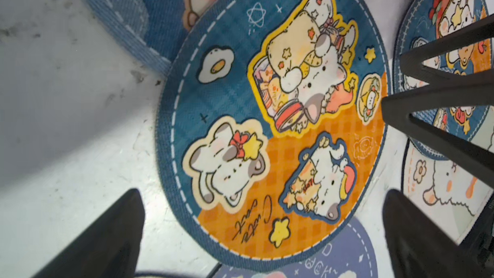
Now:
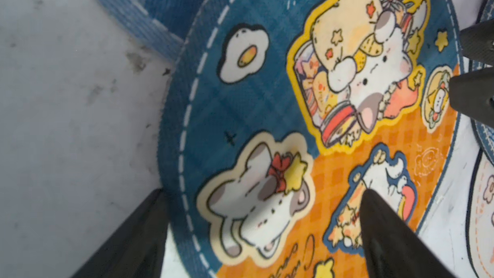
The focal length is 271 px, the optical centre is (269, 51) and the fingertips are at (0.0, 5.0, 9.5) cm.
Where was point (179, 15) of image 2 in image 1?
[167, 44]
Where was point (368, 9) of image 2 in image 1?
[309, 33]
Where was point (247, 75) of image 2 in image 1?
[217, 78]
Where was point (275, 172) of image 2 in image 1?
[236, 143]
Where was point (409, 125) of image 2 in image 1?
[347, 118]
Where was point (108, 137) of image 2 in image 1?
[118, 127]
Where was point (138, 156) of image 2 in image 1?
[139, 141]
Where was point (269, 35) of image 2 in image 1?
[234, 53]
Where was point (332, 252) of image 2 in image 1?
[287, 212]
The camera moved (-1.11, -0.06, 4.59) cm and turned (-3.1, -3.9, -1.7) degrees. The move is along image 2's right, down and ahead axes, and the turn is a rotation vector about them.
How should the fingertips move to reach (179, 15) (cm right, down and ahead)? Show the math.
Same point in image 1: (167, 44)
Lens distortion: small, but non-square pixels can throw off triangulation
Depth ≈ 9.0 cm
Right of the camera = (x - centre x) · depth / focal length = (179 - 269) · 9.0 / 271 = -3.0 cm
Down from the camera = (y - centre y) · depth / focal length = (15 - 51) · 9.0 / 271 = -1.2 cm
Offset = (right, down, depth) - fingertips = (-3.0, -1.2, 9.0) - (0.0, 5.0, 9.5) = (-3.0, -6.2, -0.5) cm
Between the fingers? no
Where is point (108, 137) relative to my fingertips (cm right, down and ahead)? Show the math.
Same point in image 1: (118, 127)
Lens distortion: small
Without the rotation = (118, 127) rotated by (3.1, 3.9, 1.7) degrees = (141, 105)
Disparity in x = 141 - 108 = 33 px
Pixels from centre = 141 - 269 = -128 px
Depth = (focal length · move right - pixels from centre · move ahead) / disparity = (271 · (-1.11) - (-128) · 4.59) / 33 = (-300.81 - (-587.52)) / 33 = 286.71 / 33 = 8.7 cm
Right of the camera ≈ -5.2 cm
Down from the camera ≈ 2.6 cm
Offset = (right, down, depth) - fingertips = (-5.2, 2.6, 8.7) - (0.0, 5.0, 9.5) = (-5.2, -2.4, -0.8) cm
Between the fingers? no
